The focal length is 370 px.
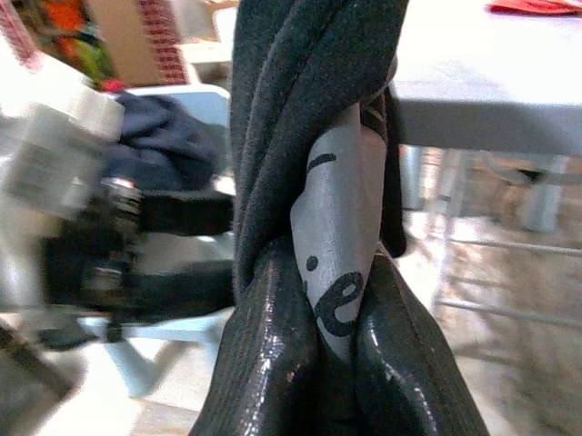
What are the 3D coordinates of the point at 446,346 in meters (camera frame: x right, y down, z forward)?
(0.026, 0.022, 0.060)

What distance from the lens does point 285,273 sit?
0.067 meters

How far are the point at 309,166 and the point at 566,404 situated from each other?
39.53 inches

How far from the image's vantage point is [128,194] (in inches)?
6.63

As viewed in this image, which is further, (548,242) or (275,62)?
(548,242)

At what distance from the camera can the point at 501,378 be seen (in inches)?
32.14

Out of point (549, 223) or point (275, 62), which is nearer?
point (275, 62)

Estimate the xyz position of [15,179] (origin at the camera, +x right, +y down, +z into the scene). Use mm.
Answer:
(-86, -11, 115)

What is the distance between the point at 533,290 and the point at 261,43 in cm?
109.1

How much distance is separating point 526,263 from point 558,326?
0.621 feet

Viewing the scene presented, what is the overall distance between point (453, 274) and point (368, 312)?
3.457 ft

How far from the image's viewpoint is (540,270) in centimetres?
97.5

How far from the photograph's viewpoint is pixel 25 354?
825mm

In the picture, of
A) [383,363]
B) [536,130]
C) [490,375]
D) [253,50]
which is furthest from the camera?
[490,375]

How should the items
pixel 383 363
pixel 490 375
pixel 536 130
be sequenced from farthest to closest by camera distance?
1. pixel 490 375
2. pixel 536 130
3. pixel 383 363

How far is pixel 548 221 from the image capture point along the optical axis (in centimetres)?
105.0

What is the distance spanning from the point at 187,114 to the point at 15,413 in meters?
0.875

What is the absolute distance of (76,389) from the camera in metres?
0.940

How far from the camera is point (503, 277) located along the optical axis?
0.976m

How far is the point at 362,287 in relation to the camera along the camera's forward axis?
2.41 inches

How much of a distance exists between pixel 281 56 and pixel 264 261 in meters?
0.039

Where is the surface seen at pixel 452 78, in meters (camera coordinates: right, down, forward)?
(0.119, -0.099, 0.270)
